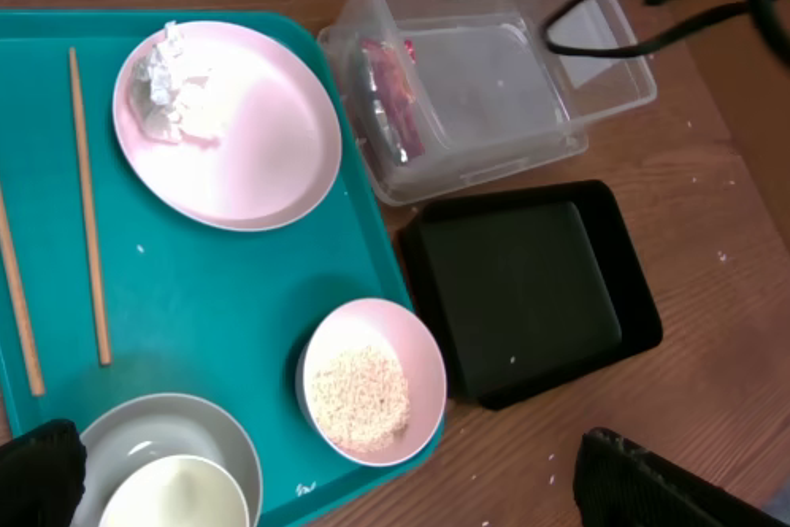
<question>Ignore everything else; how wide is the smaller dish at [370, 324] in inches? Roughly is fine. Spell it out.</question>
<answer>five inches</answer>
